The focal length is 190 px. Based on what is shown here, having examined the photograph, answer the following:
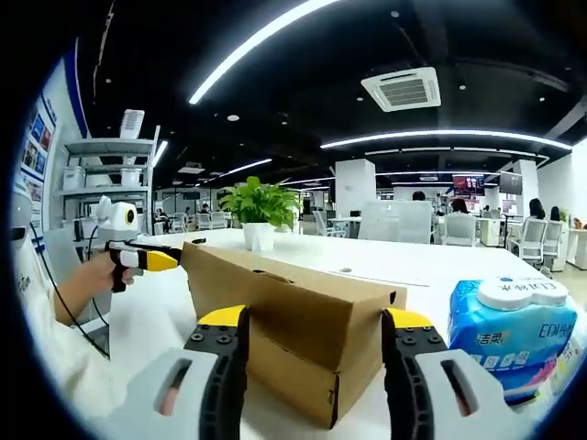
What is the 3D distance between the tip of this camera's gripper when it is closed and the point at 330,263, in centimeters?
53.3

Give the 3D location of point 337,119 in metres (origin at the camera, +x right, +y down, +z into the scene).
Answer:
(0.517, -1.920, 3.169)

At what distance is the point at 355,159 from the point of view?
17.920 feet

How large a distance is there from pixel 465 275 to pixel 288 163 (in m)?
5.296

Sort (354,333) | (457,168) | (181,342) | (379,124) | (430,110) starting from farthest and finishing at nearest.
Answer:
(457,168) > (379,124) > (430,110) > (181,342) > (354,333)

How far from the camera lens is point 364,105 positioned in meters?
2.640

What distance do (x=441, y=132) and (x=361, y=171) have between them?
2784 millimetres

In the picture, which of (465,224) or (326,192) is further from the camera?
(326,192)

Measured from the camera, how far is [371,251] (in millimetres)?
812

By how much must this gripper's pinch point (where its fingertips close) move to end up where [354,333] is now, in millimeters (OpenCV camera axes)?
(13, 3, -39)

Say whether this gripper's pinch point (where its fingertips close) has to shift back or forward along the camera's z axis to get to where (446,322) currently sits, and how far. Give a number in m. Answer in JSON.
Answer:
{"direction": "forward", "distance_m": 0.104}

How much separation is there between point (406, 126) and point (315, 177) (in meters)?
3.066

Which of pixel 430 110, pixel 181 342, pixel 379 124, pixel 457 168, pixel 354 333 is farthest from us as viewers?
pixel 457 168

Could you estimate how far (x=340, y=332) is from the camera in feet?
0.281

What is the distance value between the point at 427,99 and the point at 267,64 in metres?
2.163

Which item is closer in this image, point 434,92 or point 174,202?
point 434,92

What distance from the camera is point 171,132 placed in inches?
114.31

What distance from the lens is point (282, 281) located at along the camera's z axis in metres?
0.111

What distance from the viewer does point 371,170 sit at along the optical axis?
223.73 inches

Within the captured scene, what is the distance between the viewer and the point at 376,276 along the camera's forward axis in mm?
502

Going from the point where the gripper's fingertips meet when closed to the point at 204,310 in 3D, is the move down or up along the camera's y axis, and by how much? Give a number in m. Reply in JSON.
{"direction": "down", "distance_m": 0.061}

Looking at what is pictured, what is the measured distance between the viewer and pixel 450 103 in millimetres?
2015

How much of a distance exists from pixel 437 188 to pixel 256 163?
18.148 ft

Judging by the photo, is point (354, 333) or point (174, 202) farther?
point (174, 202)

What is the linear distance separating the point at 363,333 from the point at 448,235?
2.747 metres

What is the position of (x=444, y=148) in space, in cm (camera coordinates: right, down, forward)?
(354.6, -198.5, 386.2)

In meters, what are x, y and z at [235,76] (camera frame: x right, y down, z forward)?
(-0.982, -1.960, 1.871)
